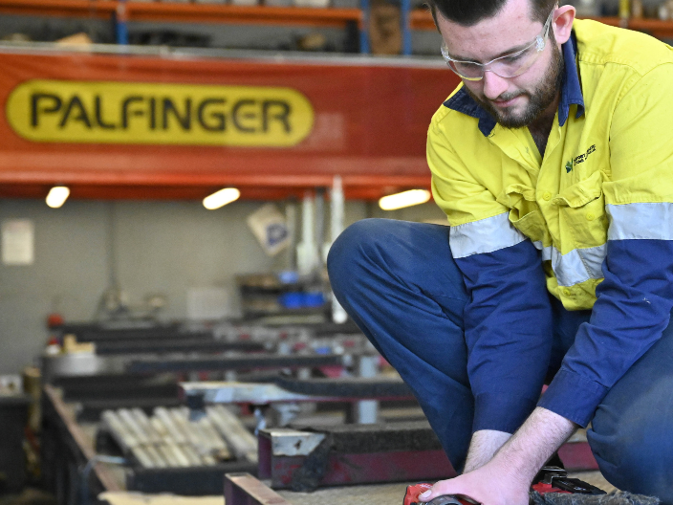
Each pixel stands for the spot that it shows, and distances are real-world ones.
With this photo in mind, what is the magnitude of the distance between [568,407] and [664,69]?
1.62ft

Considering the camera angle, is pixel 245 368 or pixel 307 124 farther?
pixel 307 124

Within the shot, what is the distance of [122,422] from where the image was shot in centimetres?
435

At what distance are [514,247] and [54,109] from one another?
6.19 m

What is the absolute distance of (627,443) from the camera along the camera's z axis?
1311 mm

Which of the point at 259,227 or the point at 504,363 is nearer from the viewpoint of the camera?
the point at 504,363

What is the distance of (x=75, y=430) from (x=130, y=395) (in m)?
1.08

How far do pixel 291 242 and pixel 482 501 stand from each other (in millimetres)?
8759

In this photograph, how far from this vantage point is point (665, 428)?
4.26 ft

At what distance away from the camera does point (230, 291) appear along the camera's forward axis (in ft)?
33.1

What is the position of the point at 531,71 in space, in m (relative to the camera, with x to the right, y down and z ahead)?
(0.29, -0.27, 1.46)

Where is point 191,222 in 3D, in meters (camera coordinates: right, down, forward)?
(-1.41, -0.30, 10.01)

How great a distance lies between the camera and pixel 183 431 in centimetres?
431

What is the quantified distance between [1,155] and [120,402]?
2915 millimetres

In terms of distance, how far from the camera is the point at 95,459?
3.75 m

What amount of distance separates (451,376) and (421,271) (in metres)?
0.19

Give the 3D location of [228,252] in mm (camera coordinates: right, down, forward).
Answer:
(-1056, 4, 10066)

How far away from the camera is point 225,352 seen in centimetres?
564

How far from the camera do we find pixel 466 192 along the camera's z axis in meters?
1.69

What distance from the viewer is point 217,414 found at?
15.6ft

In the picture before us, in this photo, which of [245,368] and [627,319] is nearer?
[627,319]

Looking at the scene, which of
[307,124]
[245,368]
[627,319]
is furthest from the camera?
[307,124]

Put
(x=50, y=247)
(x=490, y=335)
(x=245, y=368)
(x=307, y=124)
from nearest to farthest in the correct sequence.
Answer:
(x=490, y=335) → (x=245, y=368) → (x=307, y=124) → (x=50, y=247)
